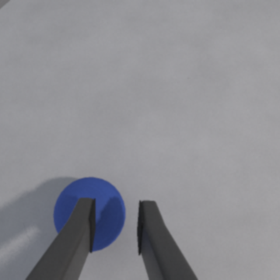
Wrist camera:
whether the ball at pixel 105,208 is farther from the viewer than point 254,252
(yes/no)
No
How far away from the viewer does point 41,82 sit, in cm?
21.1cm
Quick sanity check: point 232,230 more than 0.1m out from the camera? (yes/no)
Yes
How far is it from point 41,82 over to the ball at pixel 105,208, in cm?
14.5cm
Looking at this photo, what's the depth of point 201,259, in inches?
5.8in
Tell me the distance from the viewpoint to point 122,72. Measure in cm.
21.2cm
